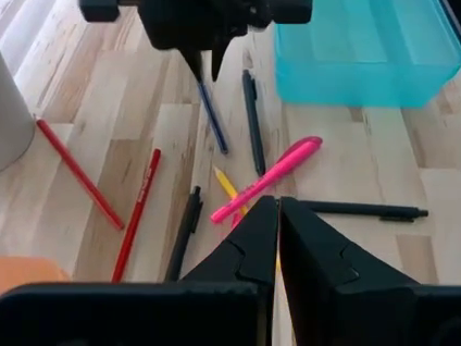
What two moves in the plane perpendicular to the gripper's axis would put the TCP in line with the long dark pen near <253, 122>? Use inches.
The in-plane displacement from the gripper axis to the long dark pen near <253, 122> amounts to 0.3 in to the left and 1.6 in down.
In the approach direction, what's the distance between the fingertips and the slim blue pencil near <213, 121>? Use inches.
Around 10.4 in forward.
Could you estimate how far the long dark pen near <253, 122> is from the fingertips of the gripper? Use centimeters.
The fingertips are 26.4 cm from the long dark pen near <253, 122>.
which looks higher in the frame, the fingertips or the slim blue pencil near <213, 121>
The slim blue pencil near <213, 121> is higher in the frame.
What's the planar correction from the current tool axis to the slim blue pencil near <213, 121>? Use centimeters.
In gripper coordinates, pointing the fingers straight at the slim blue pencil near <213, 121> calls for a shift of 5.0 cm to the left and 4.0 cm down.
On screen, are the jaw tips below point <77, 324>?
No.
